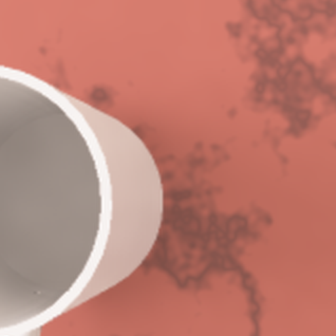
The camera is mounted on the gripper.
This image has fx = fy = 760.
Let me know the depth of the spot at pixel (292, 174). It's roughly 31.9 cm from the lens.
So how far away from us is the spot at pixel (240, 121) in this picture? 32.2 cm from the camera.
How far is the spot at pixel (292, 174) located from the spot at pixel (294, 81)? About 3.9 cm apart.
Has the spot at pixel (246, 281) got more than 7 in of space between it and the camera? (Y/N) Y
